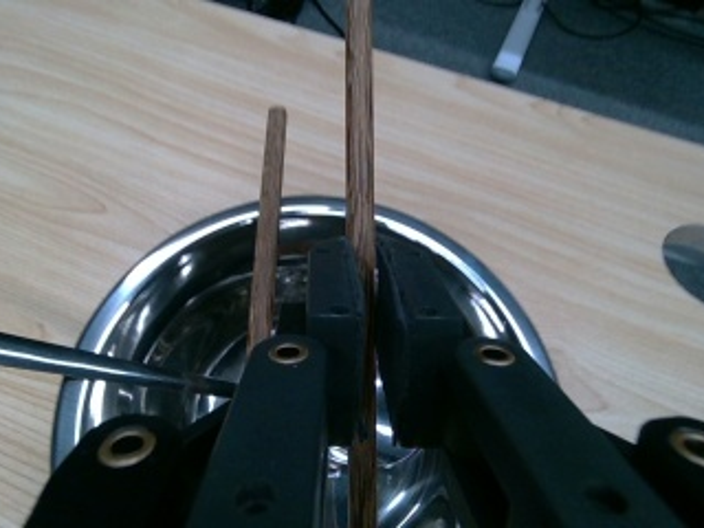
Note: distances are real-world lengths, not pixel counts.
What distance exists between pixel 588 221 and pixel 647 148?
0.07 meters

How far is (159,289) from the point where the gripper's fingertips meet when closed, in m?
0.07

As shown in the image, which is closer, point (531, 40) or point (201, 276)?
point (201, 276)

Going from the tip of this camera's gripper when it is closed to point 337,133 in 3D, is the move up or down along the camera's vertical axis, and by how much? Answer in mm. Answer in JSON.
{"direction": "up", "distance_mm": 77}

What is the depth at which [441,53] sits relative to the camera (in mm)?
1392

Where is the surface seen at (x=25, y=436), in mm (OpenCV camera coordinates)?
(-117, 62, 163)

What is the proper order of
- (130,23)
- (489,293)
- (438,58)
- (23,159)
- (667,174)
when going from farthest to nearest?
(438,58) → (130,23) → (667,174) → (23,159) → (489,293)

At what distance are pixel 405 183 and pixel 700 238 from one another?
15.1 centimetres

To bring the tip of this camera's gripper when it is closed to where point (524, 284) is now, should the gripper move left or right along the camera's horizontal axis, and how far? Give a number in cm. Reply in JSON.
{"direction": "right", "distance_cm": 7.4}

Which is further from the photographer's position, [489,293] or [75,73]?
[75,73]

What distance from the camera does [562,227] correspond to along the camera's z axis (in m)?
0.24

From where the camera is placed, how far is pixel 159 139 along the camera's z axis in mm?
246

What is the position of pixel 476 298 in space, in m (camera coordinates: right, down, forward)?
(0.039, 0.011, 0.155)

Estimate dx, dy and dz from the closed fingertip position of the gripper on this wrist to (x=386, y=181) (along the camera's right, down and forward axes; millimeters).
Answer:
(15, -48, 131)

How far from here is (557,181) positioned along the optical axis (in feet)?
0.83

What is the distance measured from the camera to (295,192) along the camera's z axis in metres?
0.23

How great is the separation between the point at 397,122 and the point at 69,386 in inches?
8.20

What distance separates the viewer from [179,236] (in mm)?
153

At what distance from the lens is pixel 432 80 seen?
0.29 m

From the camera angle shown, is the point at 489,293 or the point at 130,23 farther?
the point at 130,23

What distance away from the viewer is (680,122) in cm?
131.0

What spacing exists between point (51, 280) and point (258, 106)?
0.458 feet

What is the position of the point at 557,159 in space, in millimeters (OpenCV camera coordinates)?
(110, -56, 263)

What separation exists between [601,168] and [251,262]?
200 mm

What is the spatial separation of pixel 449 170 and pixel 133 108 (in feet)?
0.57

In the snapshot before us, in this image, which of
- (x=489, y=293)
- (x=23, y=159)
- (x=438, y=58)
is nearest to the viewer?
(x=489, y=293)

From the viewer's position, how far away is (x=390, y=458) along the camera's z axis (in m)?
0.16
